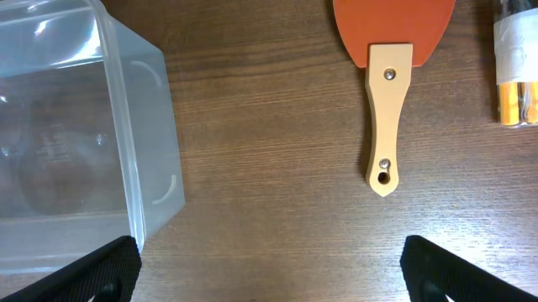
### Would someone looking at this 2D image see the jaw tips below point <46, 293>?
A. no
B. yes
A.

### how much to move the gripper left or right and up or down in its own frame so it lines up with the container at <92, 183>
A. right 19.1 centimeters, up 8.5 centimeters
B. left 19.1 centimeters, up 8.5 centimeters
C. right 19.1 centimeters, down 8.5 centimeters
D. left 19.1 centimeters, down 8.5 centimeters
D.

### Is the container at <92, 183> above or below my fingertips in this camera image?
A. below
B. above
B.

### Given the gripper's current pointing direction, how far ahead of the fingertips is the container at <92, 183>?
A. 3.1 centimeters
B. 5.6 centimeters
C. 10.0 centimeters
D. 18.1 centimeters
D.

